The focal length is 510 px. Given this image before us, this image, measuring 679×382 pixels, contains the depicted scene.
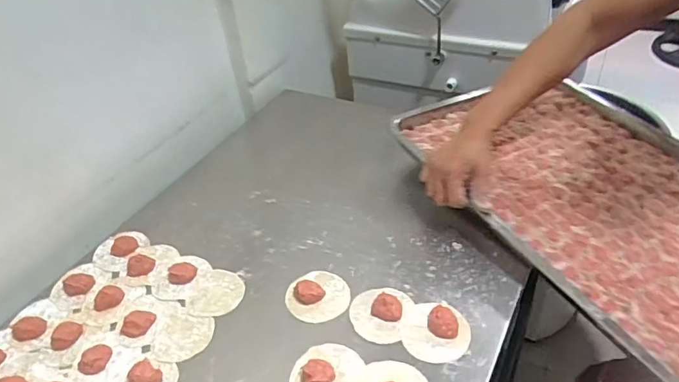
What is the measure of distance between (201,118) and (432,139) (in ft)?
1.497

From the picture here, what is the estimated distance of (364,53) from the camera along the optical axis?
46.90 inches

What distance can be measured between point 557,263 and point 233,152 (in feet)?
1.917

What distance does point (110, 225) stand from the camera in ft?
2.759

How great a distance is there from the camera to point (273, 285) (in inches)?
27.52

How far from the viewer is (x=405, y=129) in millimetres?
847

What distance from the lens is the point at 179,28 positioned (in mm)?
893

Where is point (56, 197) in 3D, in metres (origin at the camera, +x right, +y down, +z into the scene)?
(-0.457, 0.011, 0.821)

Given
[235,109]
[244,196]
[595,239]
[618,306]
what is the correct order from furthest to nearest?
[235,109], [244,196], [595,239], [618,306]

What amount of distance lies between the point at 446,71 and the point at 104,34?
2.186 feet

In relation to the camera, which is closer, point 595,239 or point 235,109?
point 595,239

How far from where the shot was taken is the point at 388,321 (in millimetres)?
631

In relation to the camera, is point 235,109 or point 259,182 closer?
point 259,182

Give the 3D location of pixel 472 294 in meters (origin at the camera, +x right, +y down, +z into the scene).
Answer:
(0.171, 0.133, 0.653)

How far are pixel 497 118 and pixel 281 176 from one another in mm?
377

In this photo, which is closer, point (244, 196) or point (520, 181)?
point (520, 181)

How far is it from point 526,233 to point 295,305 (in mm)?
319

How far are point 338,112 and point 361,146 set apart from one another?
0.107m

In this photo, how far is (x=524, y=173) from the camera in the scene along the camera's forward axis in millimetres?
773

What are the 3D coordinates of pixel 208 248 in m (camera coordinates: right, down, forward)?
(-0.198, 0.087, 0.764)

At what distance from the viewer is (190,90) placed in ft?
3.156

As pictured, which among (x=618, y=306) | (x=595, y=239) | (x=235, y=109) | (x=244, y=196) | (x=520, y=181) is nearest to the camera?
(x=618, y=306)

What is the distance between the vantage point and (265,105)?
1079mm
